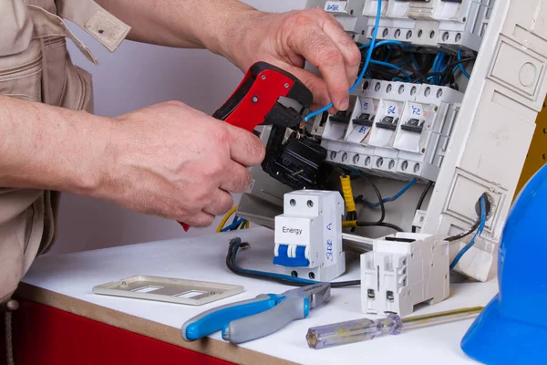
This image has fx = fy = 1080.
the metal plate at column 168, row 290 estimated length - 5.5 inches
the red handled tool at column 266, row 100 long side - 7.1 inches
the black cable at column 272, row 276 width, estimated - 0.3 inches
